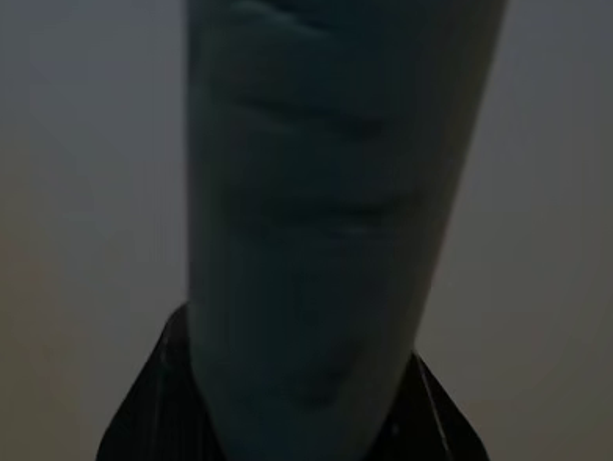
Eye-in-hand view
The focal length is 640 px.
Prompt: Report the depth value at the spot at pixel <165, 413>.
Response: Roughly 2.7 in

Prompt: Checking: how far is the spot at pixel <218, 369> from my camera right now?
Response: Roughly 2.6 in

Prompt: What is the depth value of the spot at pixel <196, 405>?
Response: Roughly 2.7 in

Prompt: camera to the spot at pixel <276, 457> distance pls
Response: Roughly 2.7 in

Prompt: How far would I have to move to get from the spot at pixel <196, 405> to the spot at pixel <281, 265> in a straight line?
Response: Roughly 0.8 in

